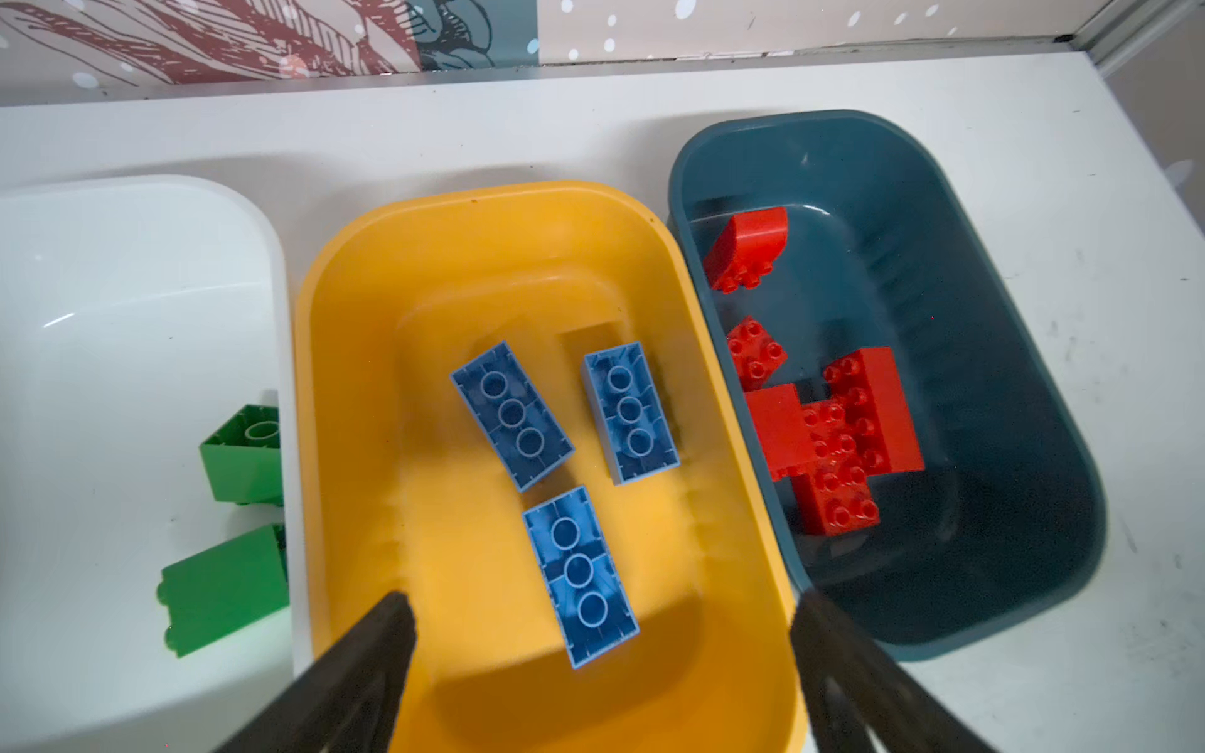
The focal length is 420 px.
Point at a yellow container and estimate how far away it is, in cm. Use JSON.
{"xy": [550, 268], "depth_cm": 24.3}
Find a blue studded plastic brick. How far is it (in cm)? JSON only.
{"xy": [529, 440], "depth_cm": 20.6}
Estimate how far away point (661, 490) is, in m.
0.226
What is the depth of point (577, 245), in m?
0.230
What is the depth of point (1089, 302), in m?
0.312
